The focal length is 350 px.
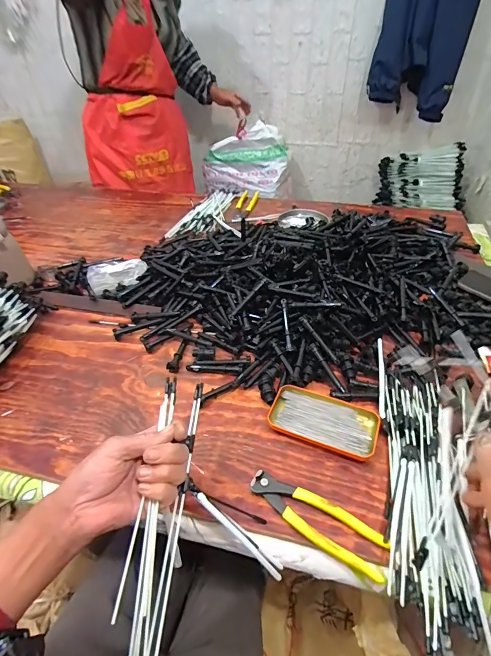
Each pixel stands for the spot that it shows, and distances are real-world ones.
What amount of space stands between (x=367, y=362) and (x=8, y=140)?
5.804 ft

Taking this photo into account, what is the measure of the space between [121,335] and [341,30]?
141.5 centimetres

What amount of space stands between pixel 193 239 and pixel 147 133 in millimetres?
599

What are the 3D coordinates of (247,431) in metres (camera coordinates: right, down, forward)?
(0.002, 0.146, 0.499)

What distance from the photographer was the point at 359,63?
4.493ft

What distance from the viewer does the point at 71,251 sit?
85.6 centimetres

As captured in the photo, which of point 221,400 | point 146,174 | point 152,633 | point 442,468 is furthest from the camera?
point 146,174

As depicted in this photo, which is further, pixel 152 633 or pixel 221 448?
pixel 221 448

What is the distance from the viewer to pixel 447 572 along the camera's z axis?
1.173 ft

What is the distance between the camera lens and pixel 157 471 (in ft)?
1.122

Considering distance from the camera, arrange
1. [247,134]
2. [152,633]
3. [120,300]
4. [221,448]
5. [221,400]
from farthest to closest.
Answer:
[247,134] → [120,300] → [221,400] → [221,448] → [152,633]

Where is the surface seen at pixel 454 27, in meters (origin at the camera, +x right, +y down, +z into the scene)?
(0.697, -1.003, 1.184)

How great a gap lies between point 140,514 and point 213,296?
402mm

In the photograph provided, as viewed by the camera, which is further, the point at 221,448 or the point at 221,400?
the point at 221,400

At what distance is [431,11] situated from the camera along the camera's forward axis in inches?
46.11

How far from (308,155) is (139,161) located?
2.670 ft

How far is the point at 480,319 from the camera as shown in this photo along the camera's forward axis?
61.7 centimetres

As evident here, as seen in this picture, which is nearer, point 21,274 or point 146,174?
point 21,274

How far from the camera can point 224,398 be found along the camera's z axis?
540 mm

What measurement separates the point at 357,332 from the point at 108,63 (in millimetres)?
1192

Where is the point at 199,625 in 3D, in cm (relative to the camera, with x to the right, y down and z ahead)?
(-6.8, 44.0, 52.6)

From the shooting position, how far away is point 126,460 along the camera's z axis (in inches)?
13.42

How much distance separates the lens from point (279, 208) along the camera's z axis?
3.331 feet
